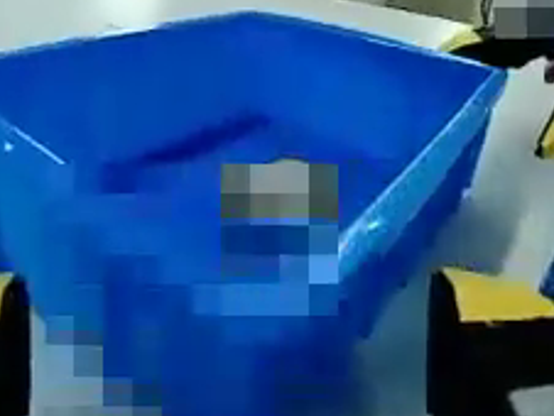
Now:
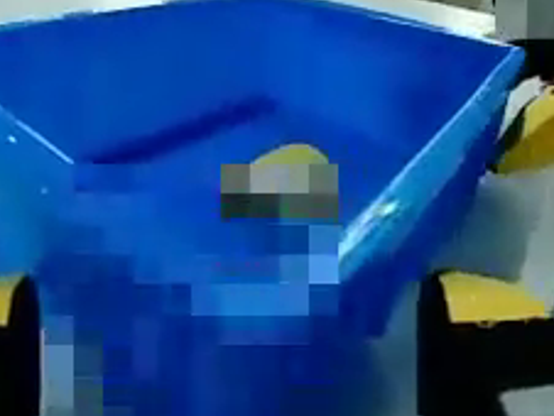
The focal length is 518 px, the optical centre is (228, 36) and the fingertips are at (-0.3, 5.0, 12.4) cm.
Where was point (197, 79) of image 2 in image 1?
[193, 98]
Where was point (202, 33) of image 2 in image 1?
[198, 54]
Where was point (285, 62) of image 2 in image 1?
[280, 81]
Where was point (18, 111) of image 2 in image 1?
[29, 129]
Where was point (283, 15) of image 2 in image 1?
[276, 37]
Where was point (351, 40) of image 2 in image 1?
[343, 60]
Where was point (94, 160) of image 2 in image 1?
[101, 173]
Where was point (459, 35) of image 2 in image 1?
[444, 57]
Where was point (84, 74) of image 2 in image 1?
[90, 94]
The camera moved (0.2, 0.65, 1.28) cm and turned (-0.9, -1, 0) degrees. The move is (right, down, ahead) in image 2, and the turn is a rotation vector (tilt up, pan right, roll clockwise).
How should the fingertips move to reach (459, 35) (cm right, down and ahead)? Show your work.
Same point in image 1: (444, 57)
Lens distortion: too large to triangulate
Depth: about 24.5 cm
Right of the camera: about 11.8 cm
Down from the camera: about -0.1 cm
From the fingertips = (right, down, depth) - fingertips = (11.8, -0.1, 24.5) - (-0.3, 5.0, 12.4) = (12.1, -5.1, 12.1) cm
Between the fingers? no
